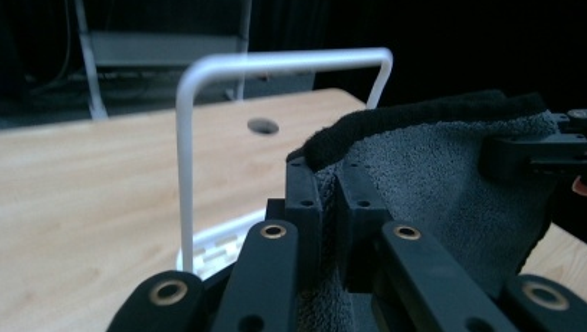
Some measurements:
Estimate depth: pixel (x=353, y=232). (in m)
0.077 m
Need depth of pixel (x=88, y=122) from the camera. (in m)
0.405 m
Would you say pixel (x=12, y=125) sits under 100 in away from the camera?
Yes
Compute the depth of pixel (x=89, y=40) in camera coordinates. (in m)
1.306 m
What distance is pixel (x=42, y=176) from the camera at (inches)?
12.5 in
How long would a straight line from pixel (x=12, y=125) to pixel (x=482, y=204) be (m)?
1.729 m
